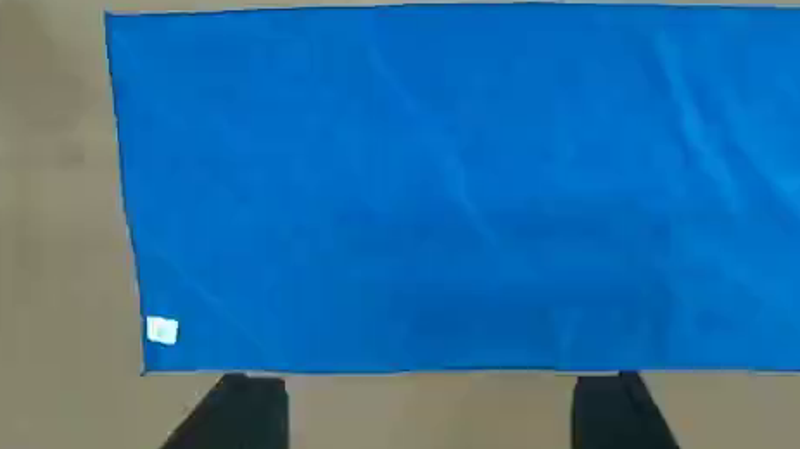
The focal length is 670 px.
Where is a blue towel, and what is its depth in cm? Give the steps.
Position in the image: (396, 187)
Edges: (519, 367), (521, 4)
Size in pixels = √((521 − 519)² + (367 − 4)²) = 363 px
Physical size ≈ 33.8 cm
Distance = focal length × physical size ÷ size in pixels = 670 × 33.8 ÷ 363 = 62.4 cm
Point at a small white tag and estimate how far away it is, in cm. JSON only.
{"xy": [163, 332], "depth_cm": 64.4}
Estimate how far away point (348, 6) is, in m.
0.602
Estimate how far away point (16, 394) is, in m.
0.660
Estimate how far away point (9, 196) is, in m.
0.632
